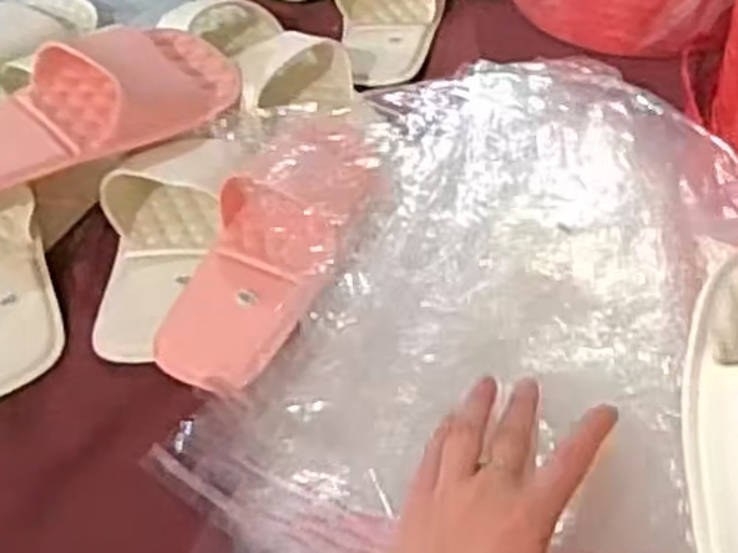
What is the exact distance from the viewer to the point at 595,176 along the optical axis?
1.957 feet

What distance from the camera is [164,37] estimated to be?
777 mm

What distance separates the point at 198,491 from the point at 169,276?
175mm

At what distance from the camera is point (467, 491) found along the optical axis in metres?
0.439

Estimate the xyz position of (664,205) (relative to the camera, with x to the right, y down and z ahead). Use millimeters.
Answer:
(195, -46, 578)

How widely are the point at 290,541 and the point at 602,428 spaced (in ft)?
0.553

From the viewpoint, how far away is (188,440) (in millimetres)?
595

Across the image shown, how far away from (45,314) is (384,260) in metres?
0.255

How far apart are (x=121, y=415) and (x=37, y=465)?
0.055m

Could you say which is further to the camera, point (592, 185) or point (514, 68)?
point (514, 68)

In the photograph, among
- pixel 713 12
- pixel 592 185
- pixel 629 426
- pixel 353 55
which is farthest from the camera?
pixel 353 55

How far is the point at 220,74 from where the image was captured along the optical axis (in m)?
0.780

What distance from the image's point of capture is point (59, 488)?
606 millimetres

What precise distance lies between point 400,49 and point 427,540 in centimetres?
54.2

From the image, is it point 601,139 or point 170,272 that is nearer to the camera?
point 601,139

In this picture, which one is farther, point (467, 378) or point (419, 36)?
point (419, 36)

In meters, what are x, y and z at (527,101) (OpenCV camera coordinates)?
(0.115, -0.127, 0.645)

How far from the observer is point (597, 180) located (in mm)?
594

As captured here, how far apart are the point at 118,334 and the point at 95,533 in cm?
12.9

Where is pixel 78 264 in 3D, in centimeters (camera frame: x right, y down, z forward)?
(-21.2, -1.0, 72.1)

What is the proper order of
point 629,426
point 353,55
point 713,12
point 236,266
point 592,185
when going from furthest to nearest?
1. point 353,55
2. point 713,12
3. point 236,266
4. point 592,185
5. point 629,426

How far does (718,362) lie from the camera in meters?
0.339

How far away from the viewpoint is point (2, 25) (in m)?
0.915
